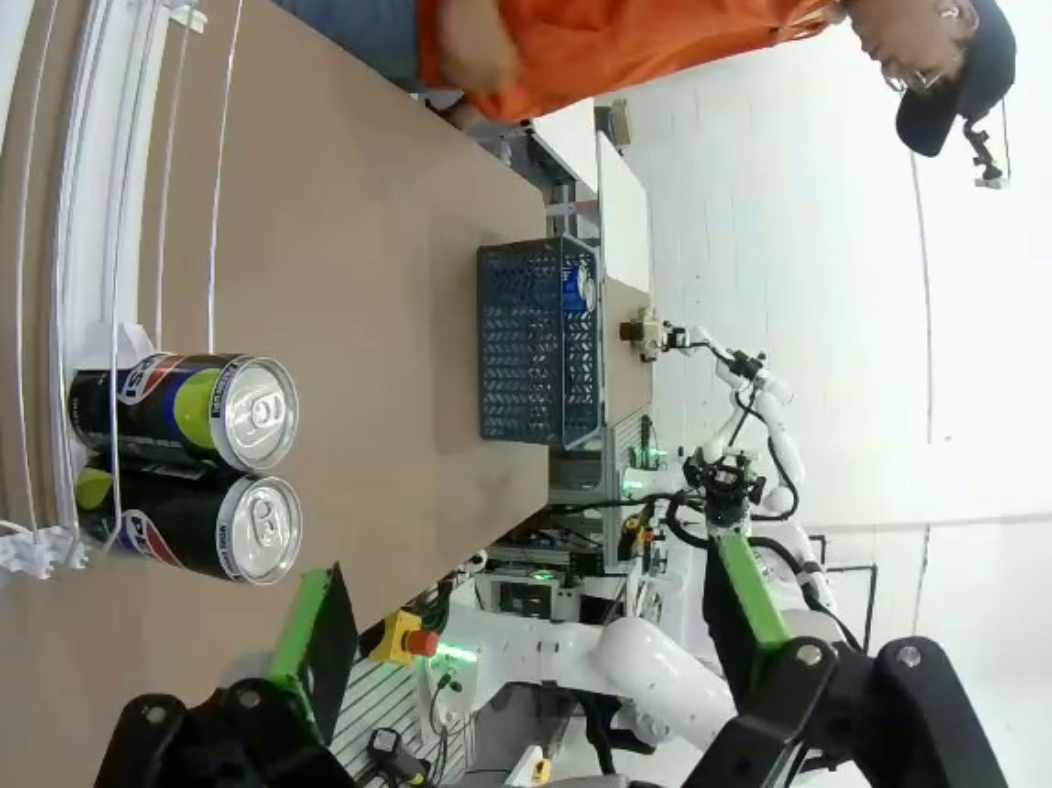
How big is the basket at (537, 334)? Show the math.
Actual size ~ 27.7 cm
Opposite edges: (538, 241), (541, 444)
Apparent size = sqrt((541 - 538)**2 + (444 - 241)**2) = 203 px
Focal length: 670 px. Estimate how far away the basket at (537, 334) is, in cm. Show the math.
Distance = focal length * actual size / apparent size = 670 * 27.7 / 203 = 91.4 cm
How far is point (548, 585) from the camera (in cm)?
289.9
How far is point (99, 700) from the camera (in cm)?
33.7
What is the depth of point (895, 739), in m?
0.08
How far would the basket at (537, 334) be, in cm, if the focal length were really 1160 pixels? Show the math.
Distance = focal length * actual size / apparent size = 1160 * 27.7 / 203 = 158.3 cm
